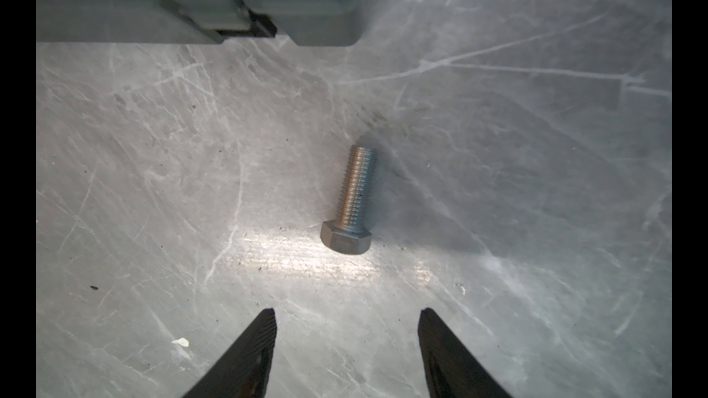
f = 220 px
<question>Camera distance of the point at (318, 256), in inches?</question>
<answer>5.4</answer>
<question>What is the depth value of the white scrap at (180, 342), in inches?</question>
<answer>6.4</answer>
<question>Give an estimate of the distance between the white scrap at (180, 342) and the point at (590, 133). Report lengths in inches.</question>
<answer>10.9</answer>
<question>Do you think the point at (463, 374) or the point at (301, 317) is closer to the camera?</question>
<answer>point at (463, 374)</answer>
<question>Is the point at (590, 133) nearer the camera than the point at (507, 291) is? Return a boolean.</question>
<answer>True</answer>
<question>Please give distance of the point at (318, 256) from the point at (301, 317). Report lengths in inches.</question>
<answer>1.7</answer>
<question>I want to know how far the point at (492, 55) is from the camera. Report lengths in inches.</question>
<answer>4.1</answer>
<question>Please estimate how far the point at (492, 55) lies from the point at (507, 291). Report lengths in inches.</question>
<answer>4.7</answer>
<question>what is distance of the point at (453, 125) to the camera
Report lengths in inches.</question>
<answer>4.4</answer>
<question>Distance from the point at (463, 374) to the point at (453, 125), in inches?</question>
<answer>3.8</answer>
